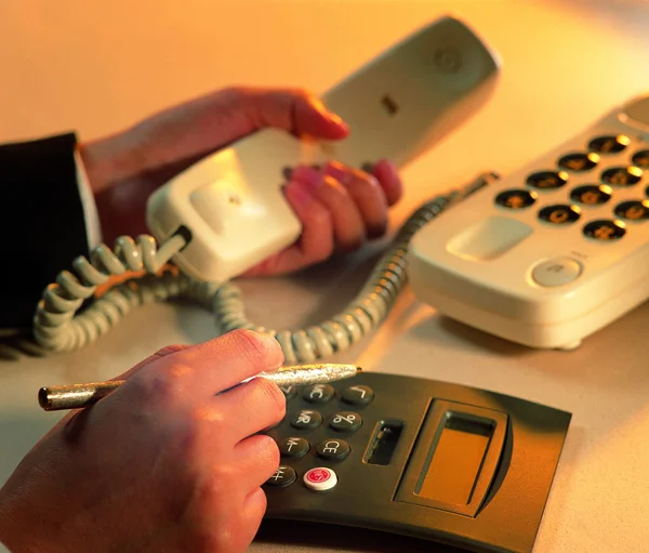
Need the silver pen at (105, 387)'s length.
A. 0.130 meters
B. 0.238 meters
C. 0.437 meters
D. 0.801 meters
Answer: A. 0.130 meters
